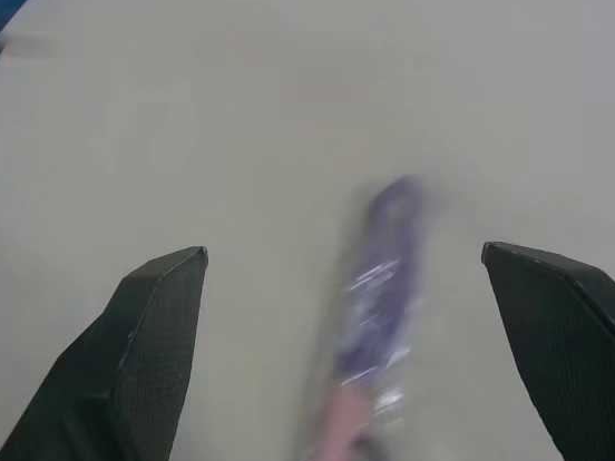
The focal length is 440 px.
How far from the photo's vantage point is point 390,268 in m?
0.207

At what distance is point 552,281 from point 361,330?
124 millimetres

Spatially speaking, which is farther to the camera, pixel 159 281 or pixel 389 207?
pixel 389 207

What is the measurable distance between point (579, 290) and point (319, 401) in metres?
0.136

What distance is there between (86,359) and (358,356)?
0.145 m

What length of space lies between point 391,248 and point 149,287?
15.6 cm

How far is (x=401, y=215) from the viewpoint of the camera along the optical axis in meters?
0.223

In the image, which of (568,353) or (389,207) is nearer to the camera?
(568,353)

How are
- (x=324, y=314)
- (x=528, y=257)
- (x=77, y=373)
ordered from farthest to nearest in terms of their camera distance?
1. (x=324, y=314)
2. (x=528, y=257)
3. (x=77, y=373)

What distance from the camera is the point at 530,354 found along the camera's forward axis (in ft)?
0.276

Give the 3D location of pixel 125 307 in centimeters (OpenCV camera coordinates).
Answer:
(-2.8, 1.2, 6.7)

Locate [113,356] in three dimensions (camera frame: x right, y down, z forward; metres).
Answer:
(-0.027, 0.017, 0.059)

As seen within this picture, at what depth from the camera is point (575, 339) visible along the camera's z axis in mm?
71

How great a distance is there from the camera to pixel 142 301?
68mm

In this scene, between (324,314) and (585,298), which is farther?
(324,314)

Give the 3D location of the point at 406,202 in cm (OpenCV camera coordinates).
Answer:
(5.0, -1.5, 22.6)

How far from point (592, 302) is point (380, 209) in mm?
160

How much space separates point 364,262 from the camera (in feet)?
0.696

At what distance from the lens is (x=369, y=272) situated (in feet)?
0.685

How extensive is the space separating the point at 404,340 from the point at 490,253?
9.6 cm

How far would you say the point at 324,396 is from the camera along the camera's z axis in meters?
0.185

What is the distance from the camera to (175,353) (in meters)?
0.079

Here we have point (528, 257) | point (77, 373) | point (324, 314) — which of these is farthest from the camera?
point (324, 314)
